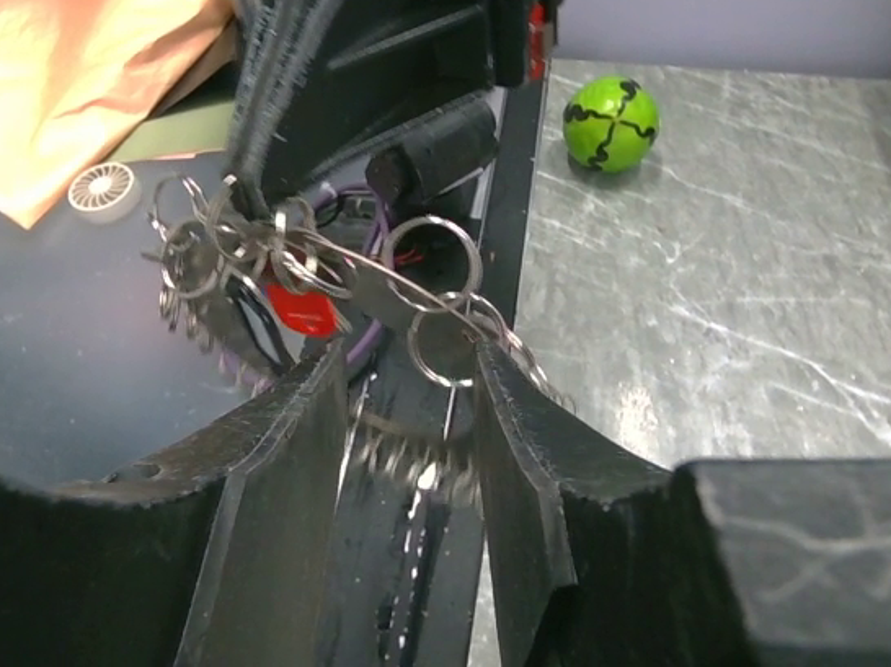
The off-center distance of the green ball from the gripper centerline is 0.152 m right.
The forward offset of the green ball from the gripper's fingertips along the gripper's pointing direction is 0.354 m.
